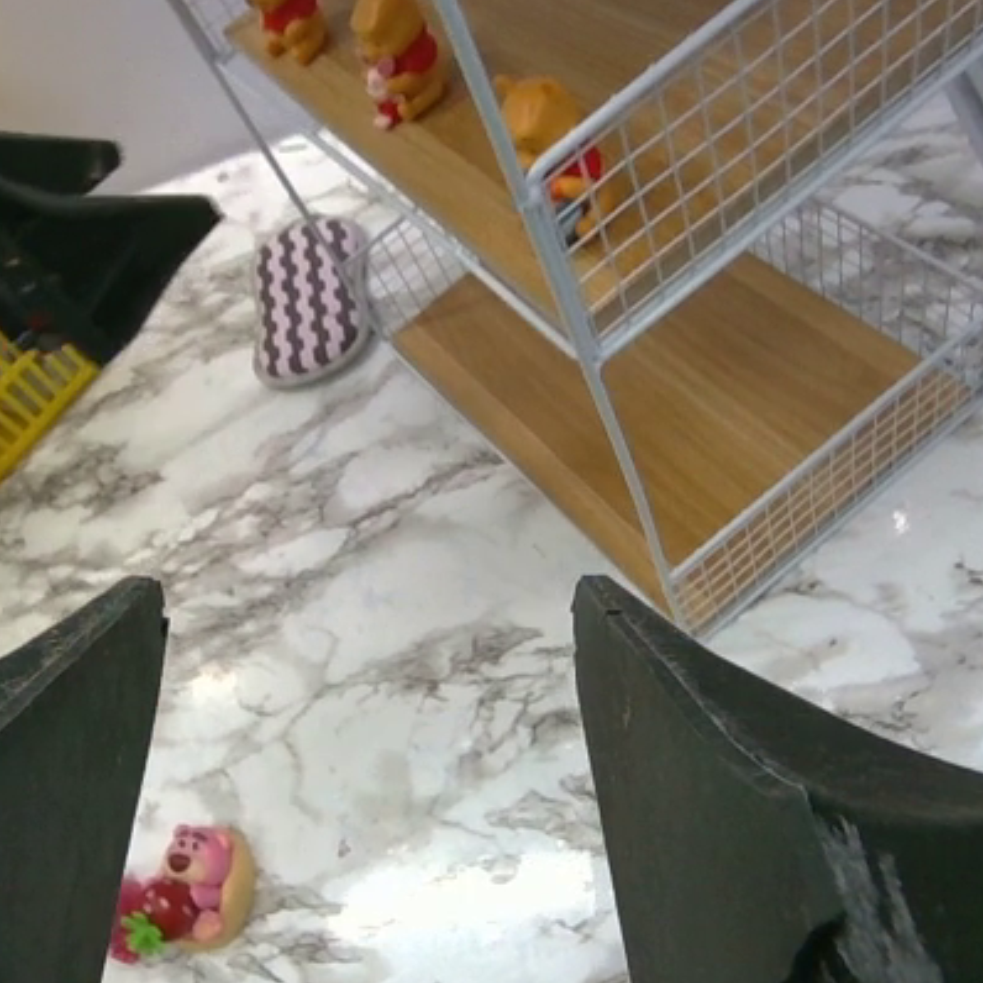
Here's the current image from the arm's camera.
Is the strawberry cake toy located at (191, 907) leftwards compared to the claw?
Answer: yes
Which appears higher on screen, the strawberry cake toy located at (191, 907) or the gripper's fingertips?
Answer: the gripper's fingertips
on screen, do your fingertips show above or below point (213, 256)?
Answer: below
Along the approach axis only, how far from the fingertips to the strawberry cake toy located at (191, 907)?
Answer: 0.066m
